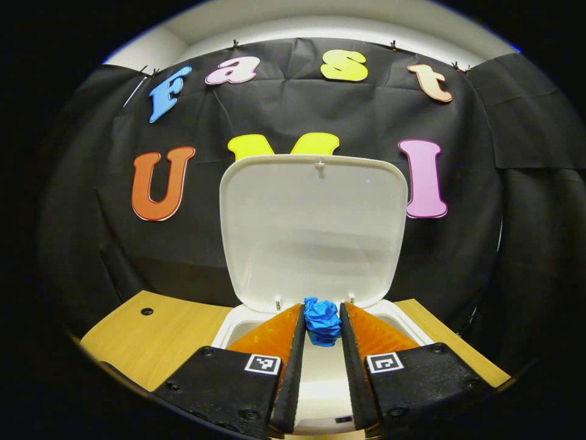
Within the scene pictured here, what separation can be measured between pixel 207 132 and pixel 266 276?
62.4cm

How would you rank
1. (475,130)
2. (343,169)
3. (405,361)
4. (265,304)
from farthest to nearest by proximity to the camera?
(475,130)
(265,304)
(343,169)
(405,361)

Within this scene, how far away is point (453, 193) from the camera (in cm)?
51.5

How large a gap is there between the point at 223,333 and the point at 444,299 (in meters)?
0.771

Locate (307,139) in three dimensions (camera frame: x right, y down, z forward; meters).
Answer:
(0.037, -0.288, 0.564)

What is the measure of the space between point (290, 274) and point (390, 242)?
0.345 ft

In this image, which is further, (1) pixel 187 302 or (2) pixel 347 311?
(1) pixel 187 302

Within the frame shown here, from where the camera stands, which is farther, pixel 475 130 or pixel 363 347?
pixel 475 130

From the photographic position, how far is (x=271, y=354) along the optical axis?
0.072 m

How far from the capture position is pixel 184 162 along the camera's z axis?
57.5cm

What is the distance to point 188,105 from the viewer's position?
560 millimetres

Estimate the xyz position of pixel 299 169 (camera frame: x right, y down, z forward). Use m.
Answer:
(0.004, -0.048, 0.159)

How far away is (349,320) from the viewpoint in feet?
0.348

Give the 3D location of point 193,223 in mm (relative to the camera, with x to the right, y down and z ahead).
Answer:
(-323, 10, 570)

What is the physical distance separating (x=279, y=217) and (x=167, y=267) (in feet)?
2.041

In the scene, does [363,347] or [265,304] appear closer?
[363,347]

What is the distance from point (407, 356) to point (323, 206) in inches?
5.59

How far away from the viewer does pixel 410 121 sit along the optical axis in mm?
536

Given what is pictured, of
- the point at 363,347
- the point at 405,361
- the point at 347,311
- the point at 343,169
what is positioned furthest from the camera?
the point at 343,169

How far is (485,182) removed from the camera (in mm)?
456

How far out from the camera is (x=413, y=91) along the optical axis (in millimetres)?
530

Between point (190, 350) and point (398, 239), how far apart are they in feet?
1.704

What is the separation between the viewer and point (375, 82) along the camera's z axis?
0.547 metres
